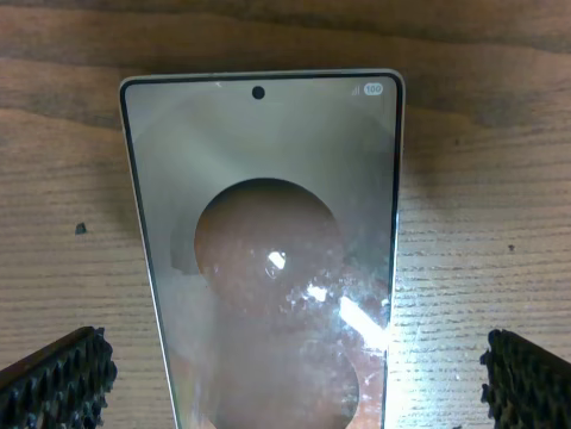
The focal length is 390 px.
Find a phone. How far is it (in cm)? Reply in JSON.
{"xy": [264, 149], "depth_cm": 10.7}
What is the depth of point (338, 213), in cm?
11.3
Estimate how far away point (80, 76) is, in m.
0.108
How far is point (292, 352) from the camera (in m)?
0.130
